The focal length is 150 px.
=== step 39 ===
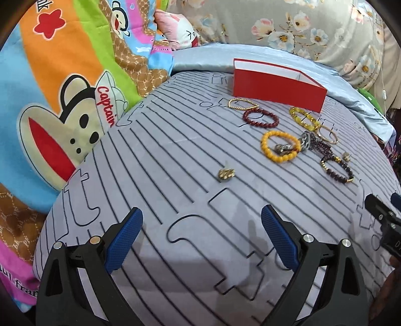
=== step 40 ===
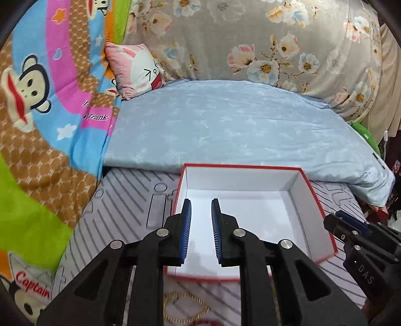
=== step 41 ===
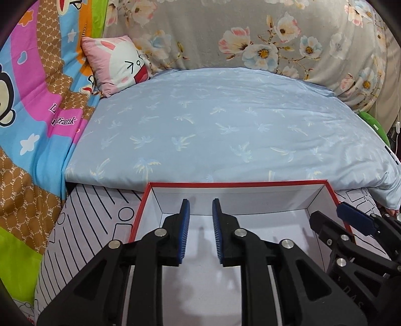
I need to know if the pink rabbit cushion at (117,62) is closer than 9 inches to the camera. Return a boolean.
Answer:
False
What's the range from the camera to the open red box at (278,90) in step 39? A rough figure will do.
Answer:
11 inches
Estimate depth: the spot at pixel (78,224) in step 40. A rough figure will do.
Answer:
8 inches
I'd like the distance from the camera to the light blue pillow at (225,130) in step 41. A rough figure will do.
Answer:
12 inches
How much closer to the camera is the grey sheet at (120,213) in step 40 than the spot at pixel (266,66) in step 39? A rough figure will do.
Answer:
5 inches
